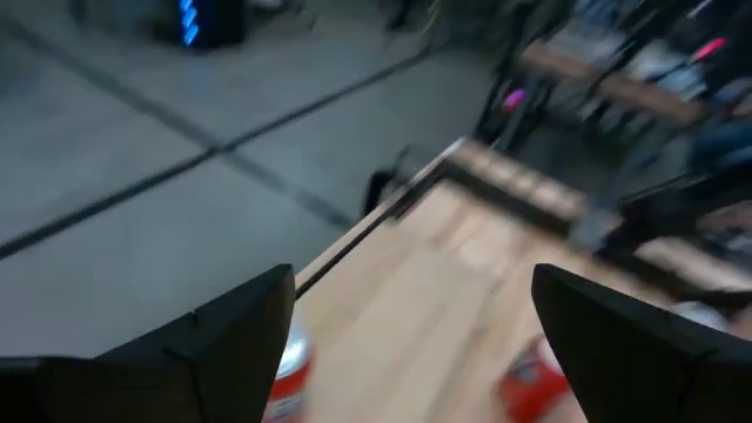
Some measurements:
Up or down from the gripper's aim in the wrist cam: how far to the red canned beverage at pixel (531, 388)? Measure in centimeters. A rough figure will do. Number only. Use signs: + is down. +25
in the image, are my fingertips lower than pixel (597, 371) no
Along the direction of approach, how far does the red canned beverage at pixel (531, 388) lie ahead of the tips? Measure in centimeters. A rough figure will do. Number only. 22
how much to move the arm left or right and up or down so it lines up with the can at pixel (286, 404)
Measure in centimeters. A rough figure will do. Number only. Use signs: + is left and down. (+9, +21)
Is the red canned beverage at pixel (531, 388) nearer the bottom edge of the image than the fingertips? yes
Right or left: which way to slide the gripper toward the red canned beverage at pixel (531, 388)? right
